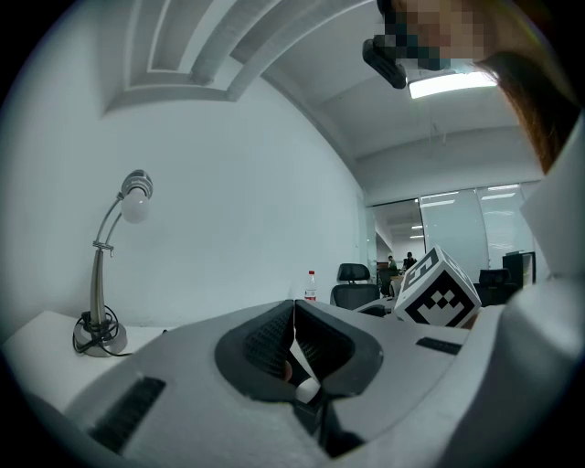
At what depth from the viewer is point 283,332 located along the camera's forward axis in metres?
0.085

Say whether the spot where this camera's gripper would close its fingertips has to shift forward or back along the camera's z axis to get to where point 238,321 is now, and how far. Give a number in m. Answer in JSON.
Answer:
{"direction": "back", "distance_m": 0.043}

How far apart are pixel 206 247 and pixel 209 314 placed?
268 millimetres

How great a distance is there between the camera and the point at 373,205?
244.4 centimetres

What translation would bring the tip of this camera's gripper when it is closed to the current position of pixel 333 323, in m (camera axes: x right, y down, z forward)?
(0.014, -0.003, -0.043)

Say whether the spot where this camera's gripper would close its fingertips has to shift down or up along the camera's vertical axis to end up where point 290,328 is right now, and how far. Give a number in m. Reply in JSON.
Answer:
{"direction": "down", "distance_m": 0.020}

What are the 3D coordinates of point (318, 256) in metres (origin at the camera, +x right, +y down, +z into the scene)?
(0.192, 0.175, 1.022)

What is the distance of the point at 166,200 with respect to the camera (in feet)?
1.244

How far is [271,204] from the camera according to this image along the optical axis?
2.415ft

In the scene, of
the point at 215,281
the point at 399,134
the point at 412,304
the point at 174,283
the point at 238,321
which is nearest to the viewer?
the point at 238,321

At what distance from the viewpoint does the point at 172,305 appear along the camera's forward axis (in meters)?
0.355

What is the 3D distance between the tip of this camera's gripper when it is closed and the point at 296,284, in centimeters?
75.7

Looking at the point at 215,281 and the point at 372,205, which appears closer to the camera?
the point at 215,281

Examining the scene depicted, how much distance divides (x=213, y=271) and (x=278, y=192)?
0.537 m

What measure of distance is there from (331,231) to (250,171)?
842 mm

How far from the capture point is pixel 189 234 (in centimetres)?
43.5

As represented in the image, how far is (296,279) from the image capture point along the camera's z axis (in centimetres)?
82.4

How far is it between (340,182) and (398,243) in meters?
3.509

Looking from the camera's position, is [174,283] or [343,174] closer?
[174,283]

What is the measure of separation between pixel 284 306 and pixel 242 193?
2.014 feet

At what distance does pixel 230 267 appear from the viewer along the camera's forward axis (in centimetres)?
53.9

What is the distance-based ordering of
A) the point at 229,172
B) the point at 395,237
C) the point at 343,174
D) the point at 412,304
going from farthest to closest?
the point at 395,237
the point at 343,174
the point at 229,172
the point at 412,304

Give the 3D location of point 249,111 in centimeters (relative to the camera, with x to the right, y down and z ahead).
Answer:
(-26.5, -73.3, 65.3)

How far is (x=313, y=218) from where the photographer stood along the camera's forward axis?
1.013 metres

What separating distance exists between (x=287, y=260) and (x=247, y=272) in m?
0.259

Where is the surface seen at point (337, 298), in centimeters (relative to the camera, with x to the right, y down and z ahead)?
(39.0, 57.1, 111.0)

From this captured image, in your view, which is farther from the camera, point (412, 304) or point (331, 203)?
point (331, 203)
